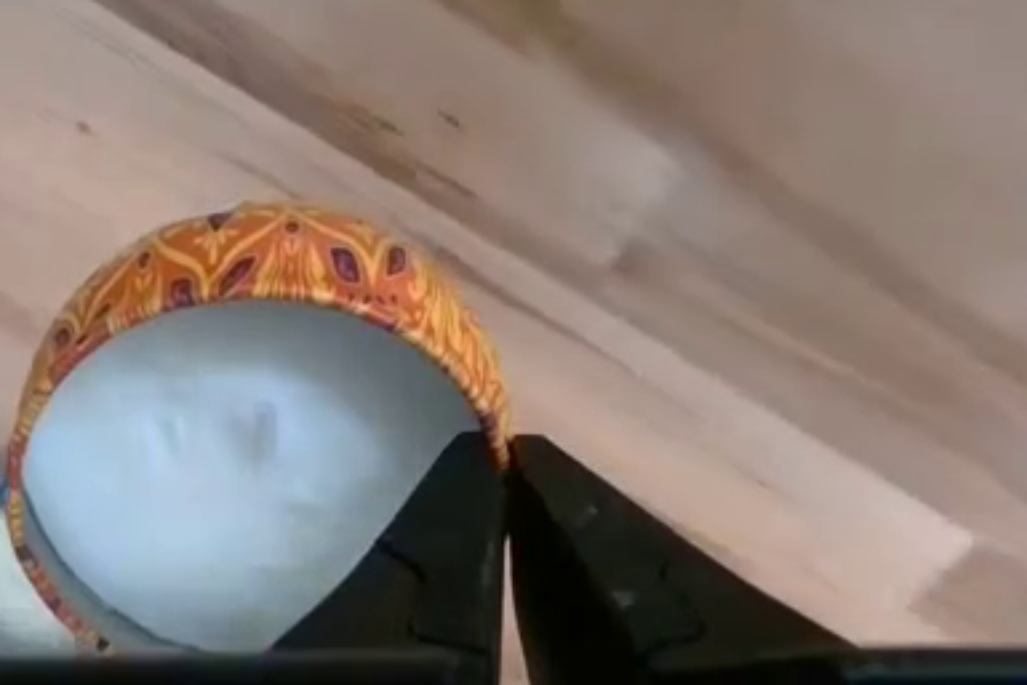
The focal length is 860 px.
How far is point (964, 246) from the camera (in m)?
0.224
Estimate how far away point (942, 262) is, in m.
0.226
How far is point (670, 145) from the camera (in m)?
0.218
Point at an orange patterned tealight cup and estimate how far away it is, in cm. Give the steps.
Pixel: (265, 369)
Opposite edges: (28, 573), (435, 268)
Size in the image = sqrt((435 - 28)^2 + (573 - 268)^2) = 509 px
Actual size ≈ 6.2 cm
Depth = focal length * actual size / size in the image = 860 * 6.2 / 509 = 10.5 cm
